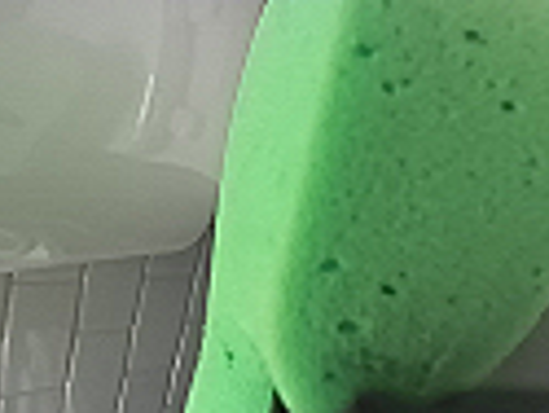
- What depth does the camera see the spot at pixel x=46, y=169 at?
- 244 mm, roughly.
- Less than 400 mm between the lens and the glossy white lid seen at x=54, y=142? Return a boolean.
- true
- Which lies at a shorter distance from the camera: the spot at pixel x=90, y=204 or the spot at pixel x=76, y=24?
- The spot at pixel x=76, y=24 is in front.
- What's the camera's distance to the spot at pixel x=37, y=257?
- Approximately 273 mm.
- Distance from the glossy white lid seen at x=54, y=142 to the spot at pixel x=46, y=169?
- It comes to 19 mm.
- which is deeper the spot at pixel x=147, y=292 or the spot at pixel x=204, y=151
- The spot at pixel x=147, y=292, I'd say.
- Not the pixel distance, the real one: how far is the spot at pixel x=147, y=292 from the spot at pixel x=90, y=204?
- That's roughly 301 mm.
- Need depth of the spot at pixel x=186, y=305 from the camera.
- The depth is 593 mm.
